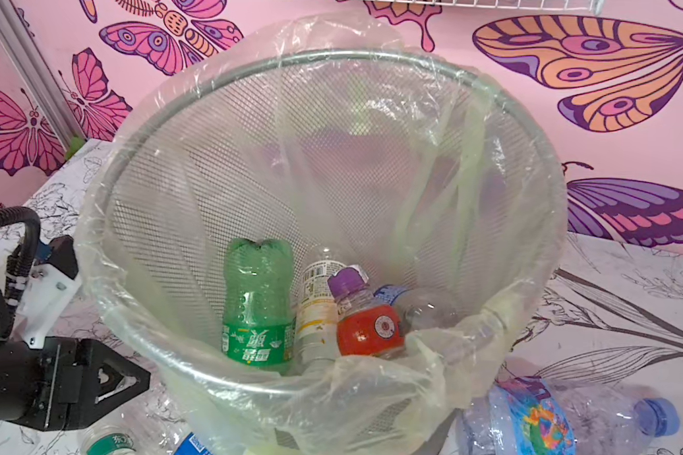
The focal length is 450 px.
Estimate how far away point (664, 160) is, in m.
0.480
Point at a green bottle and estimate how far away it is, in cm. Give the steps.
Position in the image: (254, 264)
Opposite edges: (225, 302), (288, 303)
Size in pixels = √((288 − 225)² + (303 − 302)²) = 63 px
Physical size ≈ 5.2 cm
Depth = focal length × physical size ÷ size in pixels = 450 × 5.2 ÷ 63 = 37.1 cm
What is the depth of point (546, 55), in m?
0.456
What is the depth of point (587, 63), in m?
0.446
